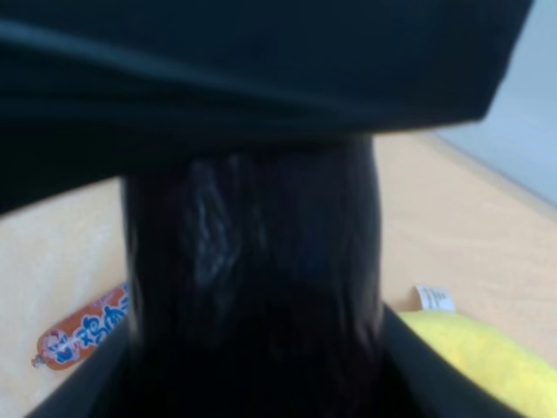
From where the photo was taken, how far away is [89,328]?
1.210 ft

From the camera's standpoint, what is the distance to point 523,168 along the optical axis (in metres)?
0.467

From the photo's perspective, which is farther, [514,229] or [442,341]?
[514,229]

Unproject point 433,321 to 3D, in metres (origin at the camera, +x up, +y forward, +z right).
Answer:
(-0.069, 0.361, 0.101)

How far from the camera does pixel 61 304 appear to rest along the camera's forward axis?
39.7 cm

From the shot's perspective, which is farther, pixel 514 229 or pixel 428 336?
pixel 514 229

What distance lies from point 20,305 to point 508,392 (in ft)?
1.134

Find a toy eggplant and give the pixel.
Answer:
(253, 262)

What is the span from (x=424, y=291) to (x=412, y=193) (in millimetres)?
96

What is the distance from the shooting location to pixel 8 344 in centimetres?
37.9

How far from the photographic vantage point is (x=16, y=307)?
1.298ft

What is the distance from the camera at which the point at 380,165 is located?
0.483 m

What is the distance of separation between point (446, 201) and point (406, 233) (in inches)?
2.07

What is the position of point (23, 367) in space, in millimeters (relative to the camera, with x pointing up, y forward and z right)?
(-102, 370, -178)

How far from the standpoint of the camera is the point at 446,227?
447mm

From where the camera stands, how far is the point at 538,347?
0.387m

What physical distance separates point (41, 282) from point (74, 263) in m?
0.027
